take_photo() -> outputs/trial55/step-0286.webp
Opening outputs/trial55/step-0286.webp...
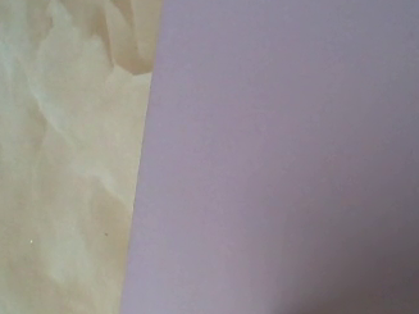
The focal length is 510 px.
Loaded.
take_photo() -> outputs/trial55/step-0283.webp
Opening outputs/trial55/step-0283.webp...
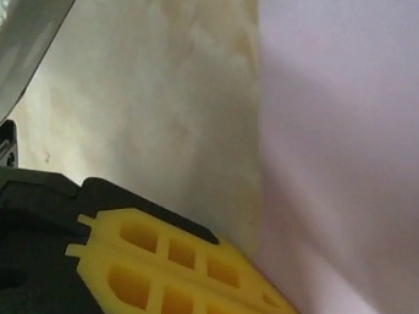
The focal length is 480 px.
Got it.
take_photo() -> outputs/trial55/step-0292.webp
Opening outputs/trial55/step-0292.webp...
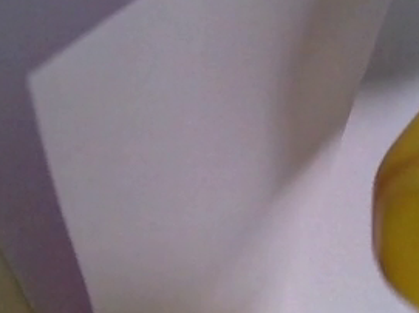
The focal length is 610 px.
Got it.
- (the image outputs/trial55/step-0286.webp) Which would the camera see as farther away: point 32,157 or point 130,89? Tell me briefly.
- I'd go with point 32,157.
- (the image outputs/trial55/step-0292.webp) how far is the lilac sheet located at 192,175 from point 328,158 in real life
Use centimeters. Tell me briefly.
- Close to 2.9 centimeters.
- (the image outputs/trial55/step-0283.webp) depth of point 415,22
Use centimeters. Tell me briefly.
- I'd say 9.4 centimeters.
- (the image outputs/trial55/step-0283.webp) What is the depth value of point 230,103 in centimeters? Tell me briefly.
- 13.7 centimeters from the camera.
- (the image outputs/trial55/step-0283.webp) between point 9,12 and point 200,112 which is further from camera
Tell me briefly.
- The farther one is point 200,112.
